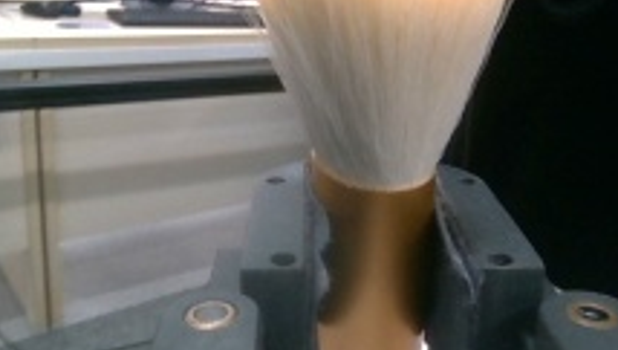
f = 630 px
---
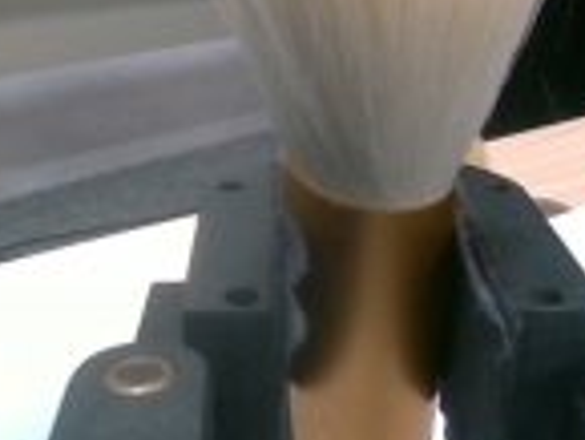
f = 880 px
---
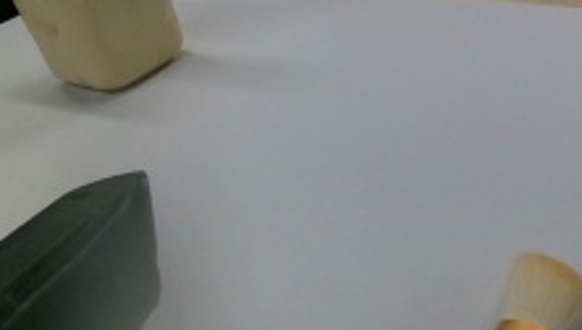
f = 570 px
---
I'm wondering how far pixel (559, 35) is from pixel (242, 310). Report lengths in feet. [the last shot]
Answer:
Somewhere around 0.9 ft.
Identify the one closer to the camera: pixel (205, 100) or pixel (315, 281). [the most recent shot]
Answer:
Pixel (315, 281), by the look of it.
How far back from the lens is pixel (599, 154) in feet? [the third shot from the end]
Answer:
That's 4.4 ft.
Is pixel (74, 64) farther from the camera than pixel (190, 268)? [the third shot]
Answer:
Yes
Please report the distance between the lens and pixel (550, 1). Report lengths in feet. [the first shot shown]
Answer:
It's roughly 4.6 ft from the lens.
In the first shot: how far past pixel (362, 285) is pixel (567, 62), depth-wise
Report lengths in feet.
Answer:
4.2 ft, approximately.
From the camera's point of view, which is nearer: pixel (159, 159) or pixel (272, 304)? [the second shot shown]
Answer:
pixel (272, 304)
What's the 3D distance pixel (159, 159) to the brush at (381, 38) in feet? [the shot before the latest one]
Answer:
5.6 ft
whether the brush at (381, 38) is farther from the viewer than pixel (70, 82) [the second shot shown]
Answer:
No
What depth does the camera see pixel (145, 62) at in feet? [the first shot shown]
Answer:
Somewhere near 4.4 ft.
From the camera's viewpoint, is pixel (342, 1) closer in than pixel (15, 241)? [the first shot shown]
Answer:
Yes
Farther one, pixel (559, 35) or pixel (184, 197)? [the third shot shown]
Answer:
I'd go with pixel (559, 35).
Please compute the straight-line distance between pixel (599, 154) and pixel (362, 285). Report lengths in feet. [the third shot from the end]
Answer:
My estimate is 4.5 ft.
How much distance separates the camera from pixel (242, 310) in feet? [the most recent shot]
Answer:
It's 0.8 ft away.
